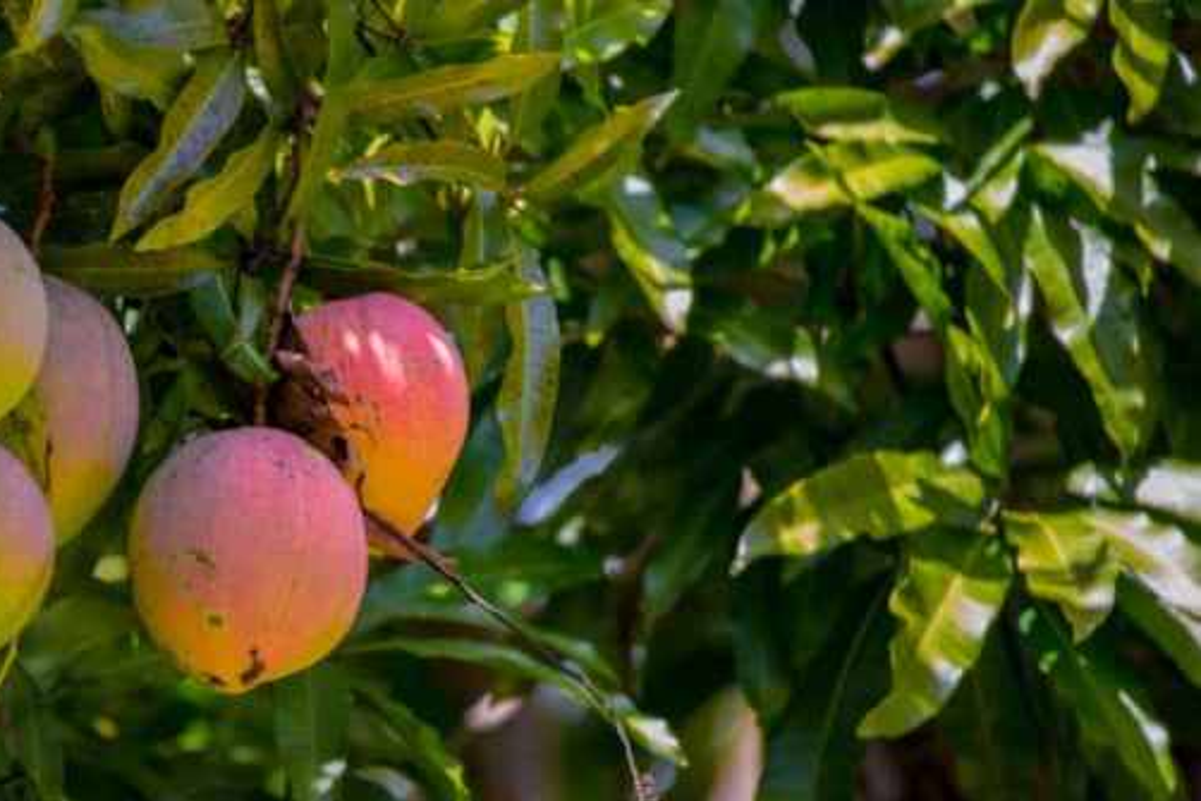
**Question:** What would the red-blushed mango at (77,410) measure tip to tip in metres? Digits only.
**Answer:** 0.09

**Question:** Tell me how far into the scene the mango leaf at (817,763) sits, measured from the camera. [metres] Digits only.
**Answer:** 1.93

**Question:** Depth estimate for the red-blushed mango at (77,410), please. [metres] Digits only.
**Answer:** 1.41

